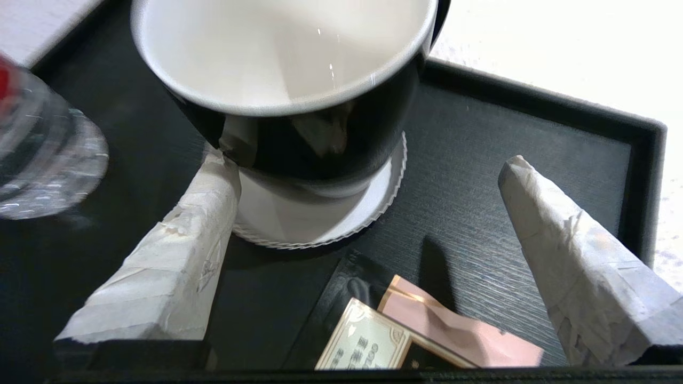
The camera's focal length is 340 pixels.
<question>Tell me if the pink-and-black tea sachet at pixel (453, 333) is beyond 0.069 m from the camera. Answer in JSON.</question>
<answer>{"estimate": true}</answer>
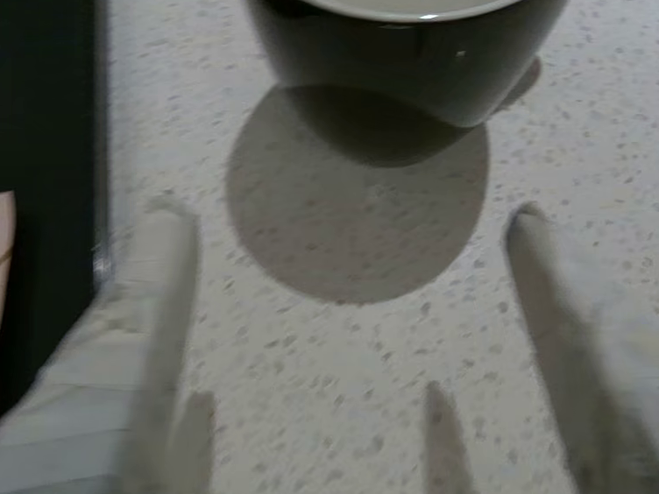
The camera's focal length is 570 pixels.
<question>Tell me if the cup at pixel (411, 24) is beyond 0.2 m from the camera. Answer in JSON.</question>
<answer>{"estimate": false}</answer>
